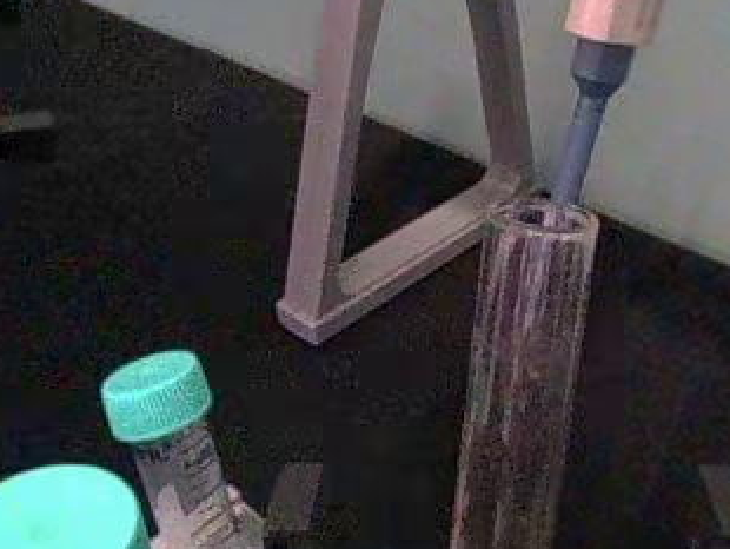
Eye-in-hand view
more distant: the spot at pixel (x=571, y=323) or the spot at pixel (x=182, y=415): spot at pixel (x=182, y=415)
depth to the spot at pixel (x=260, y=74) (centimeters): 65.4
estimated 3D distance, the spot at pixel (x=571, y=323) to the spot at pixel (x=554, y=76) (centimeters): 35.1
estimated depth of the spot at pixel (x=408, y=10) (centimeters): 53.5
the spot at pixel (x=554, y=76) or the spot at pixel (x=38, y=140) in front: spot at pixel (x=38, y=140)
